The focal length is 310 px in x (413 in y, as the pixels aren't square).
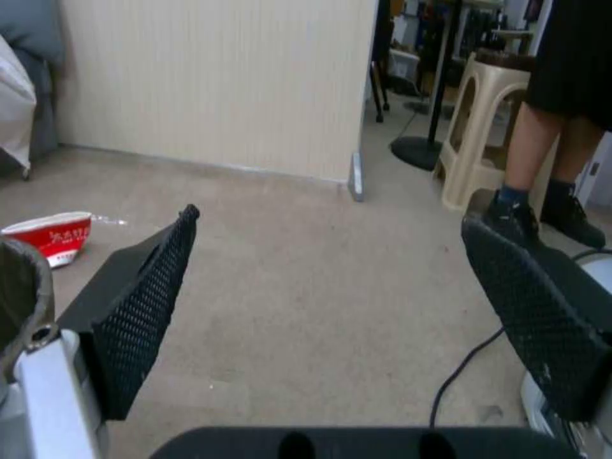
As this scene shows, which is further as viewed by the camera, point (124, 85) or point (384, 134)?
point (384, 134)

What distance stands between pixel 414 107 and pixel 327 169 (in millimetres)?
1761

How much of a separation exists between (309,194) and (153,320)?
3.563 ft

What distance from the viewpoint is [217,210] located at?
3.303 feet

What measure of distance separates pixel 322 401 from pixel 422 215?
0.77 m

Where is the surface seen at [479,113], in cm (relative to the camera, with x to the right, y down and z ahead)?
(61.4, -31.0, 111.5)

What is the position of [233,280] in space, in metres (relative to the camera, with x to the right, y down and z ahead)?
(-0.182, 0.095, 0.765)

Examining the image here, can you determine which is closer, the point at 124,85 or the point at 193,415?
the point at 193,415

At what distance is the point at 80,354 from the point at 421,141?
6.084 feet

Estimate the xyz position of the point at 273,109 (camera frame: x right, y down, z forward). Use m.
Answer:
(-0.131, -0.341, 1.193)

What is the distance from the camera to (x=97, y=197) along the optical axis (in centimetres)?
98.2

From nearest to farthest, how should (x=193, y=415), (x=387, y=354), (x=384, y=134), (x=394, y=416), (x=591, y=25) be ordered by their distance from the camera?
(x=193, y=415) → (x=394, y=416) → (x=387, y=354) → (x=591, y=25) → (x=384, y=134)

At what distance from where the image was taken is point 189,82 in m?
1.16

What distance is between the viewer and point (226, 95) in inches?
46.26

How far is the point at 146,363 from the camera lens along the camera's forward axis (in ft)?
0.28

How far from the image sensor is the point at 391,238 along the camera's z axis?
1.00m

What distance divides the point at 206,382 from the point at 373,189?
912 millimetres

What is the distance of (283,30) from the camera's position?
110.3cm

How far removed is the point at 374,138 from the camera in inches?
72.96

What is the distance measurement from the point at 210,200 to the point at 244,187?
0.481 feet

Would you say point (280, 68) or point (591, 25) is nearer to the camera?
point (591, 25)

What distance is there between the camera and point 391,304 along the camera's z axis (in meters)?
0.77

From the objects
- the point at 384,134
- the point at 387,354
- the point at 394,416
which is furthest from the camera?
the point at 384,134
